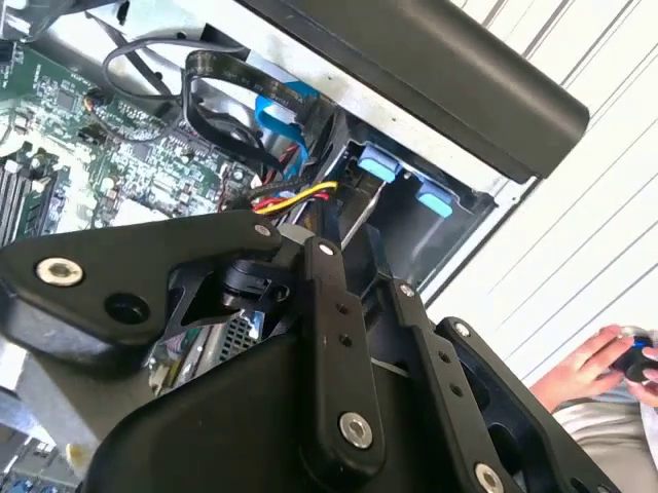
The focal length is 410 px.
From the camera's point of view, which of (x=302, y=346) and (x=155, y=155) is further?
(x=155, y=155)

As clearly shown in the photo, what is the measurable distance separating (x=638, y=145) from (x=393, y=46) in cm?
30.1

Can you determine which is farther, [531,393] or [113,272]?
[531,393]

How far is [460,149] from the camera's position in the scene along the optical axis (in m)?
0.159

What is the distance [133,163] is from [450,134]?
10.01 inches

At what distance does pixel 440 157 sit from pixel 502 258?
0.259 meters

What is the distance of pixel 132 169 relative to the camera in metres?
0.316

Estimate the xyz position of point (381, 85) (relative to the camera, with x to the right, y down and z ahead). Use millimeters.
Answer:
(19, -58, 147)

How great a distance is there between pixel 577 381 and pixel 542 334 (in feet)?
0.679

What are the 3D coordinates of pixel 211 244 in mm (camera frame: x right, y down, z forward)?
(-27, 0, 93)

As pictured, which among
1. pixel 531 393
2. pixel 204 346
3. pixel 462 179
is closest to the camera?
pixel 531 393

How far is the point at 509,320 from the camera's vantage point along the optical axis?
16.64 inches

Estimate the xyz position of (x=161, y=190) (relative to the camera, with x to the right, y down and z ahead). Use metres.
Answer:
(-0.133, -0.044, 0.324)

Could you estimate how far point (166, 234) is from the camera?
0.088 meters

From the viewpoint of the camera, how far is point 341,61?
0.143 meters

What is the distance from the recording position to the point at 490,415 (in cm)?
9.8

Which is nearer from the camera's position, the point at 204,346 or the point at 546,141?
the point at 546,141

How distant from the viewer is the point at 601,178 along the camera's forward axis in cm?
34.5

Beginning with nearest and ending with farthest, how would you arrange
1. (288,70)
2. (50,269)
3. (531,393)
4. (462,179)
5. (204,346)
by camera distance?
(50,269)
(531,393)
(288,70)
(462,179)
(204,346)

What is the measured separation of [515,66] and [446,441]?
5.40 inches

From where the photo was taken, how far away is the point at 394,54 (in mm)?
142

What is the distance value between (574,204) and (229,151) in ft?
1.019

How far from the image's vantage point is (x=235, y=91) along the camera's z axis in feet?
0.700
